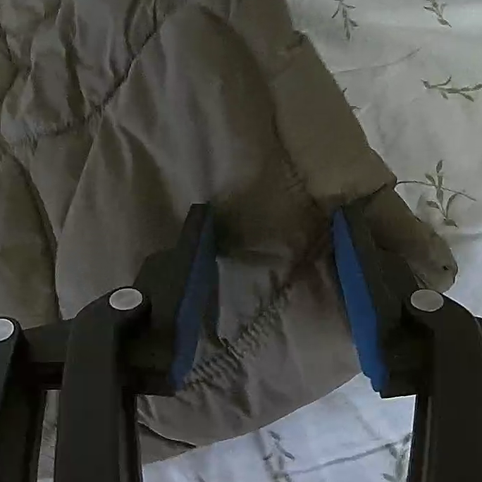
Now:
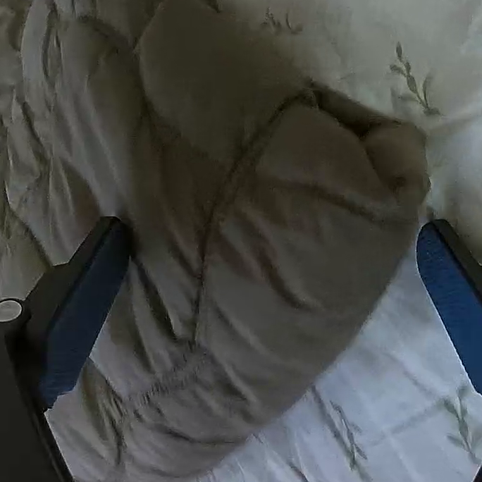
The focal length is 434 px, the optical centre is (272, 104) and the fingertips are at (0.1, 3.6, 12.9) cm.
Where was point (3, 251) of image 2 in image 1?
out of view
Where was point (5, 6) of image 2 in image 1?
out of view
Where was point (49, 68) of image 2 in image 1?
[132, 33]
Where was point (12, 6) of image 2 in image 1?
out of view
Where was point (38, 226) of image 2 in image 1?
[45, 176]
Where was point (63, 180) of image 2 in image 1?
[123, 152]
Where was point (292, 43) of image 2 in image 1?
[356, 119]
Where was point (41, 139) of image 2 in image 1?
[84, 90]
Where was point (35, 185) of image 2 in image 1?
[56, 133]
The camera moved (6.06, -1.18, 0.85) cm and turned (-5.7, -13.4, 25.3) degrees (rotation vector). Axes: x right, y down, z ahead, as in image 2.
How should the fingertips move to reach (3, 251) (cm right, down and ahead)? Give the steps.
Match in image 1: out of view, so can't triangulate
Depth by eye ≈ 16.9 cm
Right of the camera ≈ -12.8 cm
Down from the camera ≈ 7.0 cm
From the fingertips = (right, down, depth) - fingertips = (-12.8, 7.0, 16.9) - (0.1, 3.6, 12.9) = (-12.9, 3.4, 4.0) cm
Between the fingers? no
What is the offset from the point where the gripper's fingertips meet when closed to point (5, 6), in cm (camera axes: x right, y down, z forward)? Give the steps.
Match in image 1: out of view, so can't triangulate
Depth by eye ≈ 24.2 cm
Right of the camera ≈ -17.7 cm
Down from the camera ≈ -6.5 cm
From the fingertips = (right, down, depth) - fingertips = (-17.7, -6.5, 24.2) - (0.1, 3.6, 12.9) = (-17.8, -10.1, 11.3) cm
Between the fingers? no
